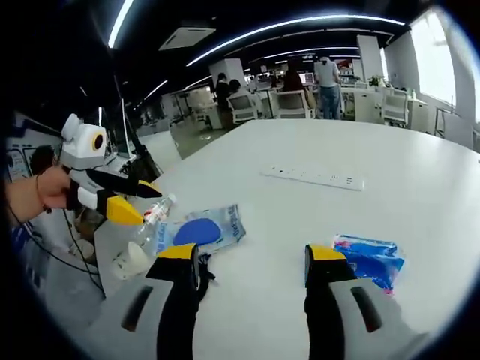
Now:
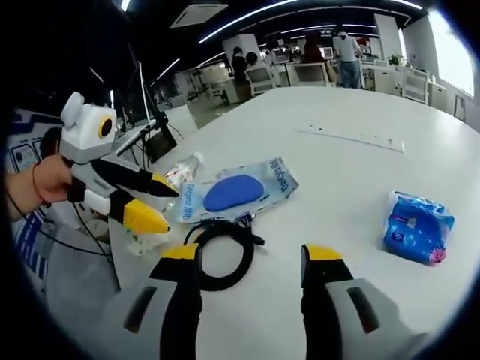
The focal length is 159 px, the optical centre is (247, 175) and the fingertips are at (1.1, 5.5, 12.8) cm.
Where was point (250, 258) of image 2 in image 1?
[205, 288]
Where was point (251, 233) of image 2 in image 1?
[206, 269]
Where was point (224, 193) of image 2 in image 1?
[190, 234]
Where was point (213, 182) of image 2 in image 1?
[182, 223]
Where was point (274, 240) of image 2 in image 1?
[224, 276]
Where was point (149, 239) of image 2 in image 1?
[131, 267]
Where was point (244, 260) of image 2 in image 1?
[200, 289]
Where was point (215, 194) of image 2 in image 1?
[183, 234]
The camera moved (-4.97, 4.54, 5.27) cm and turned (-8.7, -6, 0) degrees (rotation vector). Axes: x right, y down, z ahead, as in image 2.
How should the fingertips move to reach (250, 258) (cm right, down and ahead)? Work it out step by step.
In image 1: (205, 288)
Lens distortion: too large to triangulate
Depth by eye ≈ 18.1 cm
Right of the camera ≈ 0.4 cm
Down from the camera ≈ 10.5 cm
Offset = (right, down, depth) − fingertips = (0.4, 10.5, 18.1) − (1.1, 5.5, 12.8) = (-0.7, 5.0, 5.3) cm
Between the fingers? no
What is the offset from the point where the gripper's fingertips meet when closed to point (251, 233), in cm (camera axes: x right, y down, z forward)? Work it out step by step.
In image 1: (206, 269)
Lens distortion: too large to triangulate
Depth by eye ≈ 20.6 cm
Right of the camera ≈ 0.5 cm
Down from the camera ≈ 7.9 cm
Offset = (right, down, depth) − fingertips = (0.5, 7.9, 20.6) − (1.1, 5.5, 12.8) = (-0.6, 2.4, 7.8) cm
Between the fingers? no
